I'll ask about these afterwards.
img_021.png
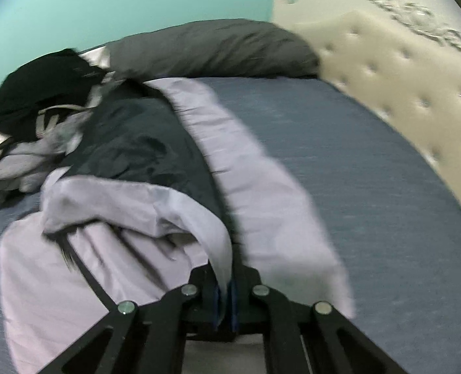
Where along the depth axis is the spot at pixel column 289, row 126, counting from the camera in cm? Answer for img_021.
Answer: 38.9cm from the camera.
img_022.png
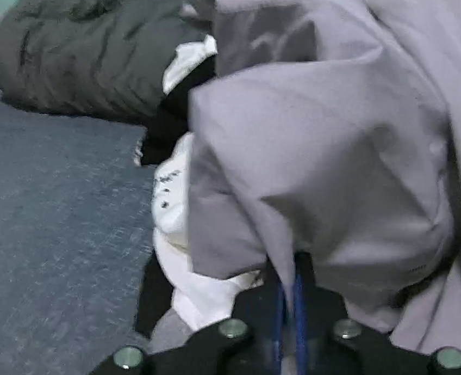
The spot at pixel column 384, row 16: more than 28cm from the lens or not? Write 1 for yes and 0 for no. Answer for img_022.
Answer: 0
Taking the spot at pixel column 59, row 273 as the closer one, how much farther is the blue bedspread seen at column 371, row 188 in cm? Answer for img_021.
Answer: My estimate is 13.4cm.
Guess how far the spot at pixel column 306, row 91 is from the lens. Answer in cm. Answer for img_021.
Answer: Estimated at 52.3cm.
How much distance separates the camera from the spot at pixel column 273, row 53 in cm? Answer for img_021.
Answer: Its depth is about 52.5cm.
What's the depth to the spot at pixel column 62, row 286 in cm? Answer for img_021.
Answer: Its depth is about 13.7cm.
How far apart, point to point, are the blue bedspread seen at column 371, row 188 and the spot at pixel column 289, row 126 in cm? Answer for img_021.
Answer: About 20.1cm.
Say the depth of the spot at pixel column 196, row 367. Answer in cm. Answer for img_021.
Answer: Estimated at 11.2cm.
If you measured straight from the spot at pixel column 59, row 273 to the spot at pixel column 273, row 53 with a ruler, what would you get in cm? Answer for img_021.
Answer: The distance is about 71.3cm.
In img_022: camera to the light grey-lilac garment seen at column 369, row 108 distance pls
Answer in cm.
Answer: Somewhere near 10.8cm.
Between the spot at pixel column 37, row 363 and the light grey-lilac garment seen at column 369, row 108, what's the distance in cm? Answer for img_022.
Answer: It's about 35.0cm.
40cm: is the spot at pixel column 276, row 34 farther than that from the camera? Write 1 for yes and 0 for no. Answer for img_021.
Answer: 1
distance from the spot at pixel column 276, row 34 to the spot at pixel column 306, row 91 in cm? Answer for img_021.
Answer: About 23.5cm apart.
